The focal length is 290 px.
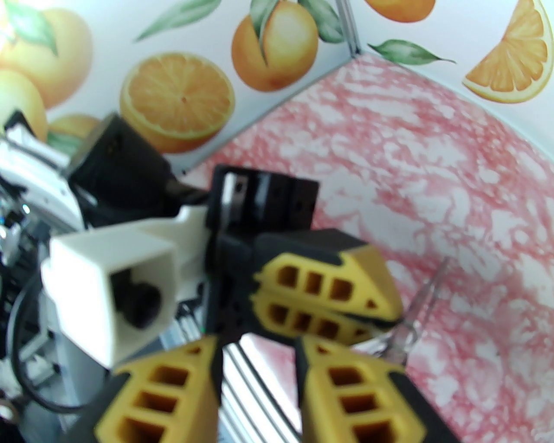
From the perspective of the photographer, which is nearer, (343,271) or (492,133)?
(343,271)

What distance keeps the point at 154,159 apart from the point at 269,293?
0.12 m

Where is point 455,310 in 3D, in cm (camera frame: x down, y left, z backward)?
(14.7, -28.3, -32.2)

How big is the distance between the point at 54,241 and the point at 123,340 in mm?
41

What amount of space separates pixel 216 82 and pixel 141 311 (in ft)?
2.26

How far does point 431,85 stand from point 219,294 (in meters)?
0.71

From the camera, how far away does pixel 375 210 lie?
0.46 m

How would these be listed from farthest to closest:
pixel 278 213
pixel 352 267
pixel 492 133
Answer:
pixel 492 133 → pixel 278 213 → pixel 352 267

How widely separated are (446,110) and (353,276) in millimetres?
601

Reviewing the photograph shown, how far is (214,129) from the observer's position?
760 mm

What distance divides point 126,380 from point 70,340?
735 mm

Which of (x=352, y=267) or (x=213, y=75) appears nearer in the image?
(x=352, y=267)

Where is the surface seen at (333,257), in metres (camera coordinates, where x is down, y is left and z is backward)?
(0.019, -0.029, -0.111)

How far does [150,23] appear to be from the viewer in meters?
0.49

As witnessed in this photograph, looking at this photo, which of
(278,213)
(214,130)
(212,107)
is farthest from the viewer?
(214,130)

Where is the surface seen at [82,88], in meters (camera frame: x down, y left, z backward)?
(-0.269, 0.396, -0.505)

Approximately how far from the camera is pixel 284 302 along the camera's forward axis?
12.1cm

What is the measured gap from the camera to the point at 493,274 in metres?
0.32

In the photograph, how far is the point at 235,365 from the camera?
16.22 inches

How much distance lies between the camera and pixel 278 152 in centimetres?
62.0

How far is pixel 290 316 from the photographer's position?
12.1 cm

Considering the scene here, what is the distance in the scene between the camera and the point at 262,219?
0.15 meters
